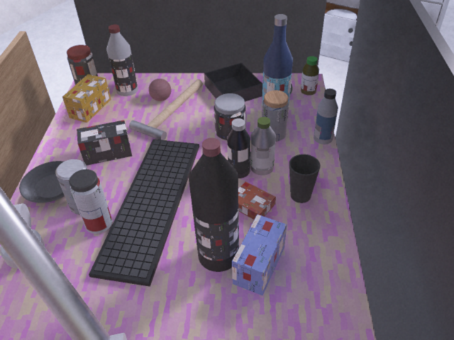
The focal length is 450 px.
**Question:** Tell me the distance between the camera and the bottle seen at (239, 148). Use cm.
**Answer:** 104.9 cm.

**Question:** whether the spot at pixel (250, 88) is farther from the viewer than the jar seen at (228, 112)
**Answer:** Yes.

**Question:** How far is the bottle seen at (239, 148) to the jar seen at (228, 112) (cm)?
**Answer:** 14.7 cm.

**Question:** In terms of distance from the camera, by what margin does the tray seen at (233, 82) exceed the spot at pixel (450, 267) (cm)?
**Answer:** 72.9 cm.

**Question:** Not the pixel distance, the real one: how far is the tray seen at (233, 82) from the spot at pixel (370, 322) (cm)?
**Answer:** 85.1 cm.

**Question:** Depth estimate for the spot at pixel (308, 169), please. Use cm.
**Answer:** 104.3 cm.

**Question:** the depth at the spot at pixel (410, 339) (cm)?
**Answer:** 86.5 cm.

